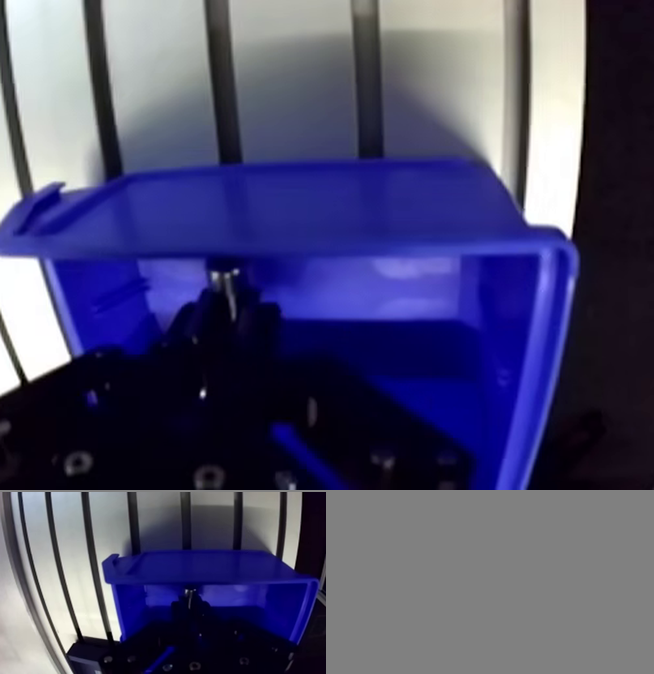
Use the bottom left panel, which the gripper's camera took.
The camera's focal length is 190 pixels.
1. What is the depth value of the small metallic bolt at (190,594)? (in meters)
Looks like 0.168 m.
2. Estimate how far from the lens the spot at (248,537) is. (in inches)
Close to 6.4 in.
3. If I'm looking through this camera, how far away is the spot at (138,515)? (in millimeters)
That's 169 mm.
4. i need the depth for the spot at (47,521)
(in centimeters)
18.1 cm.
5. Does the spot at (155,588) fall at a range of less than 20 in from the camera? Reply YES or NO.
YES
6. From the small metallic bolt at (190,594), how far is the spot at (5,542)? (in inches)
About 9.8 in.
